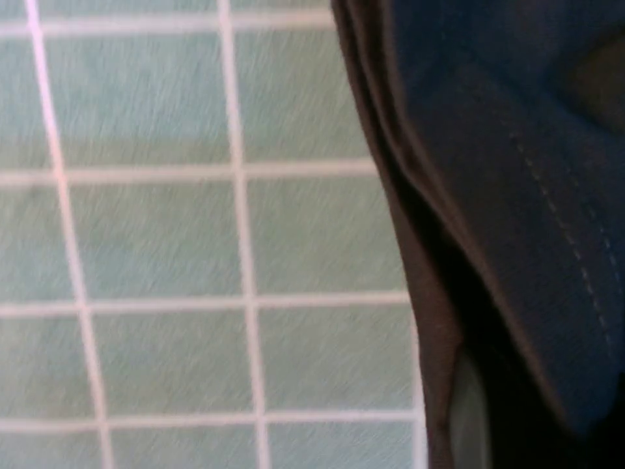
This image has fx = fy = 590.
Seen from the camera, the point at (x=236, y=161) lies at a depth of one hundred fifty-three millimetres.
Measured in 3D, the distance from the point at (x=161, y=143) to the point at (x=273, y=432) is ninety-two millimetres.
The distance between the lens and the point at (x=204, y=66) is one hundred forty-six millimetres.
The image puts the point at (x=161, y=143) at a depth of one hundred fifty-one millimetres.
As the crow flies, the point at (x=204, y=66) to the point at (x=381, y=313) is eighty-two millimetres.
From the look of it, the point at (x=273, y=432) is one hundred seventy-seven millimetres from the camera.
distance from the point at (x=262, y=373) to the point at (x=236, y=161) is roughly sixty-three millimetres
